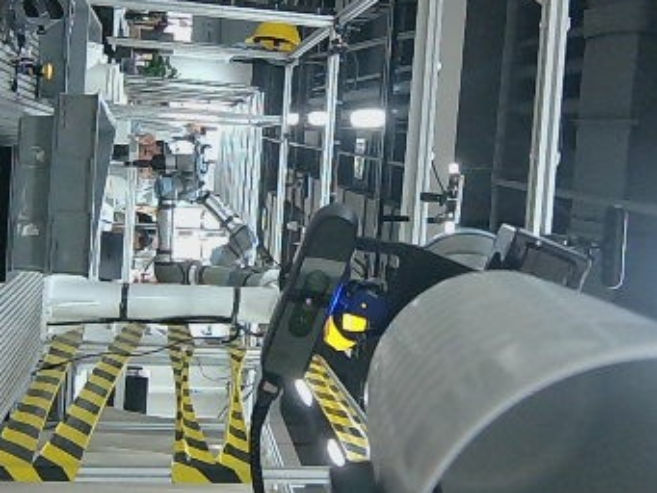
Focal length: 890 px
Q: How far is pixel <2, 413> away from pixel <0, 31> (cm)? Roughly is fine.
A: About 98cm.
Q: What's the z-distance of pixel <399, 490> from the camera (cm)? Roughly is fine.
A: It's about 14cm away.
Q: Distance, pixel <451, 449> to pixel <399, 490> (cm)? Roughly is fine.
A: The distance is about 2cm.
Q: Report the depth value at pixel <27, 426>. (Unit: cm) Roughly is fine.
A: It's 211cm away.
